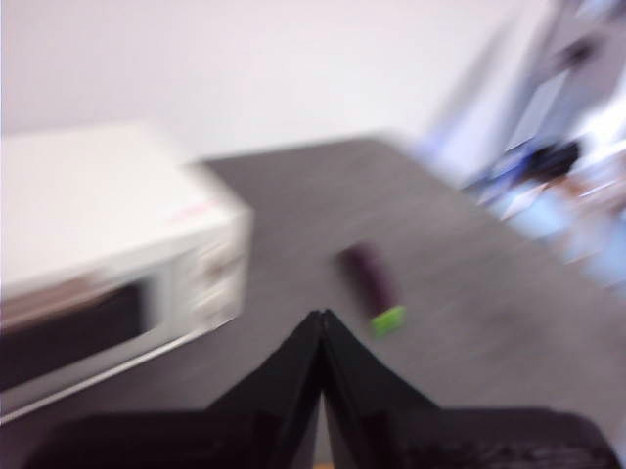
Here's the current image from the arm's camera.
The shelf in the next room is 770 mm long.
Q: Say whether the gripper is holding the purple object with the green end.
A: No, the gripper isn't holding it.
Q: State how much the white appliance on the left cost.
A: I can't tell what the appliance cost from a photo.
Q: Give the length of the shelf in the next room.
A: The shelf in the next room is 770 mm long.
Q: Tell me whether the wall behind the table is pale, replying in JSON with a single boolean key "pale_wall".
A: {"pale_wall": true}
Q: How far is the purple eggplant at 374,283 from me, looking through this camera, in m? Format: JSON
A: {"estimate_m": 0.667}
